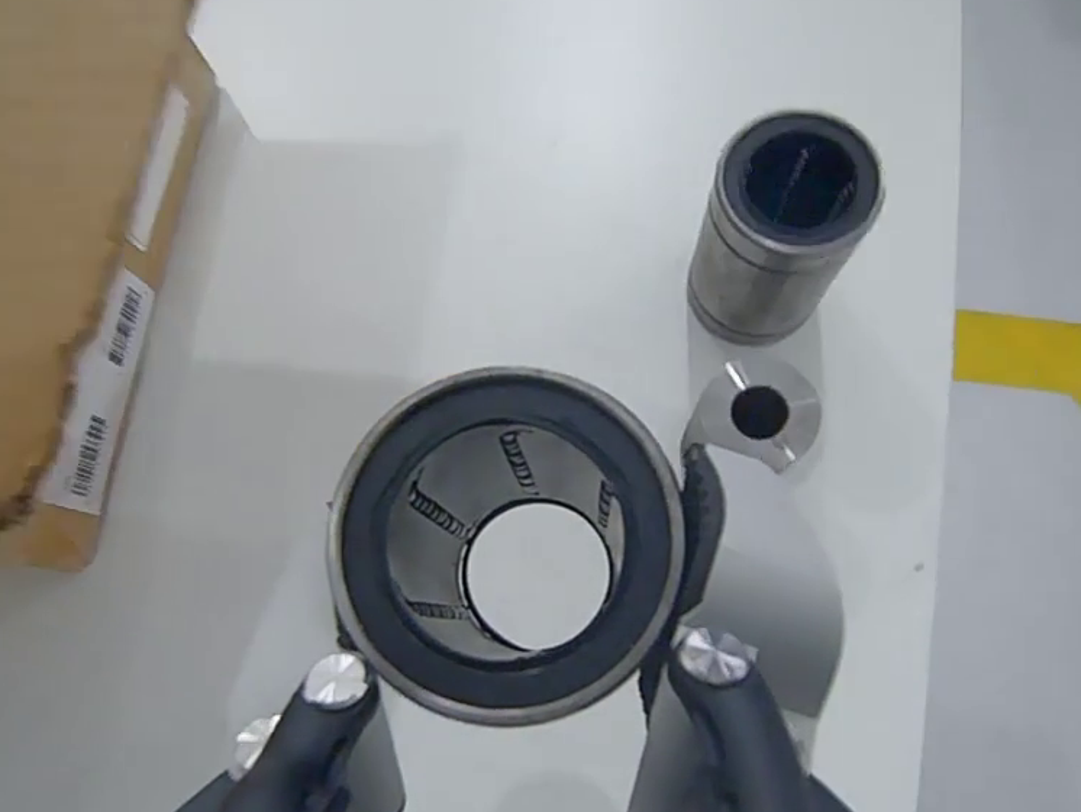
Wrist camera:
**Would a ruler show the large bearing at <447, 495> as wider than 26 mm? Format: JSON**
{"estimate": true}

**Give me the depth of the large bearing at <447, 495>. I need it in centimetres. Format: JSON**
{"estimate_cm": 11.5}

